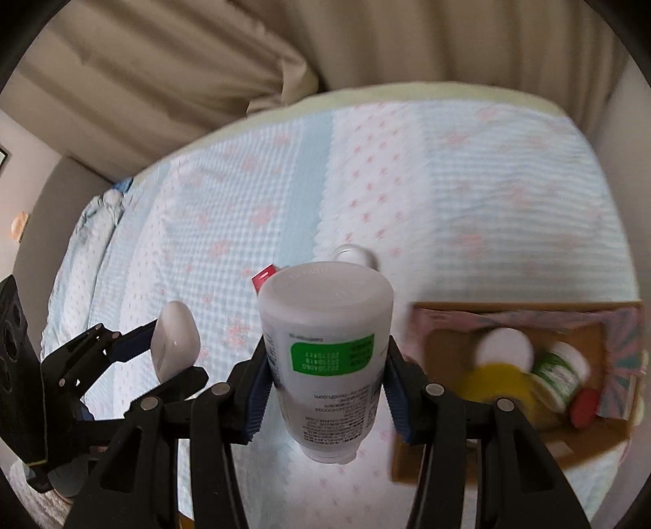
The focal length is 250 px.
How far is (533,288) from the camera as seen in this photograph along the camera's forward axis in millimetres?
227

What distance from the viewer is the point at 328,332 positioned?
72 mm

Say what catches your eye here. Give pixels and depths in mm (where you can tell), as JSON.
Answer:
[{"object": "round white lid", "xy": [352, 256]}, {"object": "green label", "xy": [325, 358], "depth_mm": 76}]

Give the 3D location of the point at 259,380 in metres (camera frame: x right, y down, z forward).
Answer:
(-0.024, 0.039, 0.084)

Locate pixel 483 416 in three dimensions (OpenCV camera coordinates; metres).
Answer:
(0.053, 0.047, 0.062)

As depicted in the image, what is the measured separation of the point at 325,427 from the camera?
89 millimetres

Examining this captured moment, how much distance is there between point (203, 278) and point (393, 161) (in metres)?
0.376

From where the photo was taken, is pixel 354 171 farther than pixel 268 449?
Yes

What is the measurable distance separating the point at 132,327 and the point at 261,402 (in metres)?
0.583

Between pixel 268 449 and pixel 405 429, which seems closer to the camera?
pixel 405 429

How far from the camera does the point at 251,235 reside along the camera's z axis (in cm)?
40.2

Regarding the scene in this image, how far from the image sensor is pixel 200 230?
456 mm

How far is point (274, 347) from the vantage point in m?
0.084

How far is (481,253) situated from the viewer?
0.868ft

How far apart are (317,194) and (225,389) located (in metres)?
0.348

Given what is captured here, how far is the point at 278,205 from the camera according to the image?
402mm

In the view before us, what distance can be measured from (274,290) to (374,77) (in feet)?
2.056

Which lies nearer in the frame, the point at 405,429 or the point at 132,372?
the point at 405,429
